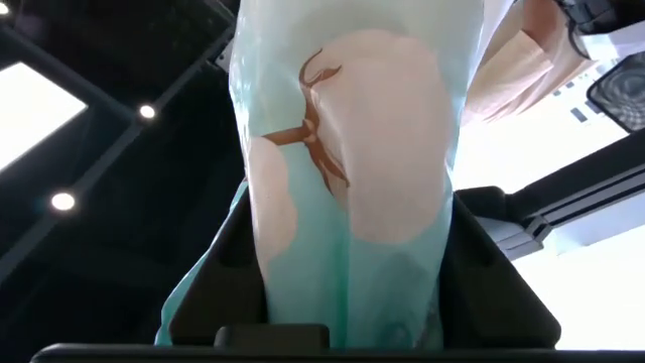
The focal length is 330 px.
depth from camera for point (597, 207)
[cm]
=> About 25.4 cm.
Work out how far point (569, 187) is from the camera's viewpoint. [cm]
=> Estimated at 24.9 cm.
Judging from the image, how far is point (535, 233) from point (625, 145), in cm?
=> Close to 8.9 cm.
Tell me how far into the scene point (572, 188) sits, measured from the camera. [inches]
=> 9.8 in from the camera.
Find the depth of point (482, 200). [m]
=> About 0.269 m.
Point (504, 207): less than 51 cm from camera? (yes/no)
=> yes
